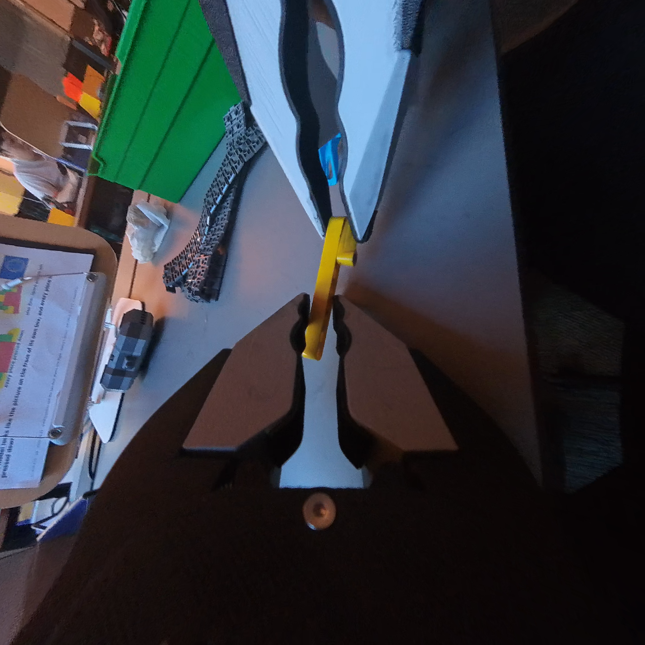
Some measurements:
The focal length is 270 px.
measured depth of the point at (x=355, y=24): 8.4cm
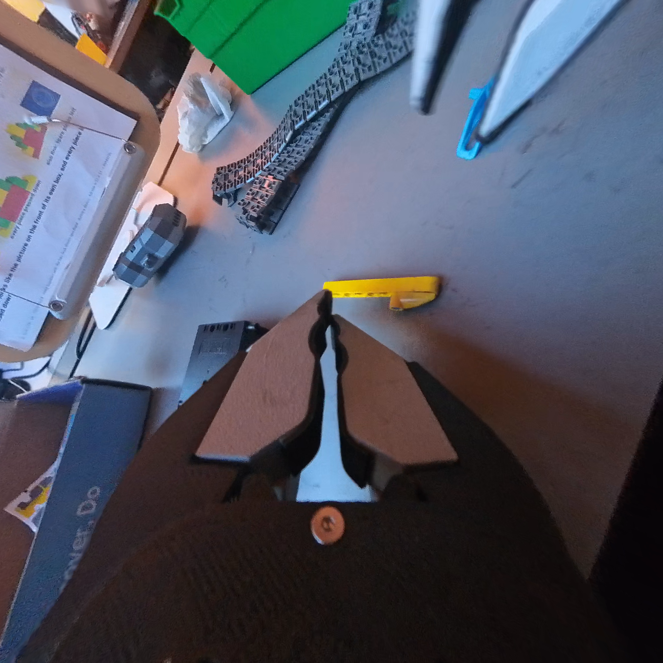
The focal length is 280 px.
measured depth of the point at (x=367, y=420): 7.4cm
